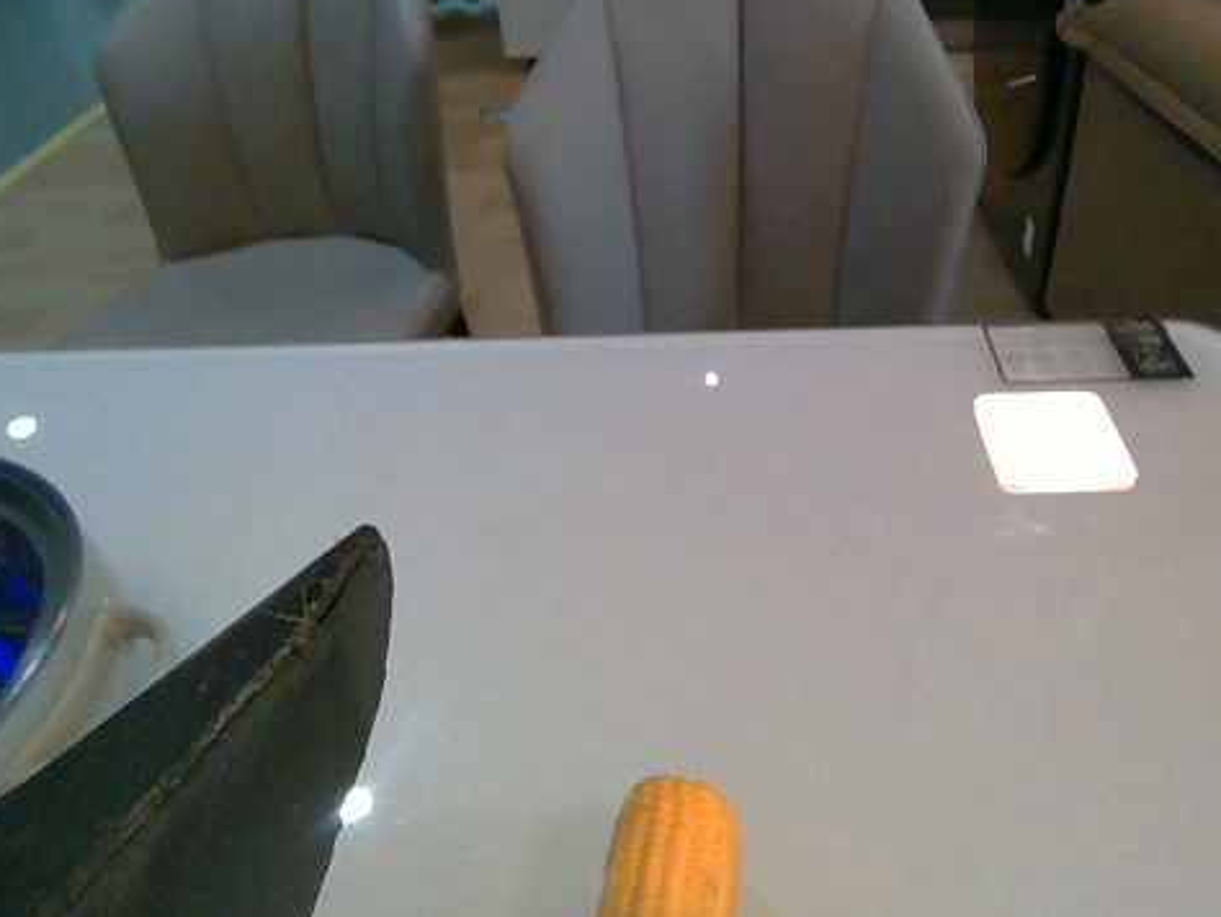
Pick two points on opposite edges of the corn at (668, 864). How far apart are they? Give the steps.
Actual size ≈ 4.9 cm
Opposite edges: (607, 859), (738, 870)
Apparent size = √((738 − 607)² + (870 − 859)²) = 131 px
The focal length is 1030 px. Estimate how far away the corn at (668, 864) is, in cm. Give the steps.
Distance from the camera = focal length × actual size ÷ apparent size = 1030 × 4.9 ÷ 131 = 38.5 cm
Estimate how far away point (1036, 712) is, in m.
0.498
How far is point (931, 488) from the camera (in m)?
0.641
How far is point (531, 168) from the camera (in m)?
0.986
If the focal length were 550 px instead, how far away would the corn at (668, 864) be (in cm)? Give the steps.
Distance from the camera = focal length × actual size ÷ apparent size = 550 × 4.9 ÷ 131 = 20.6 cm
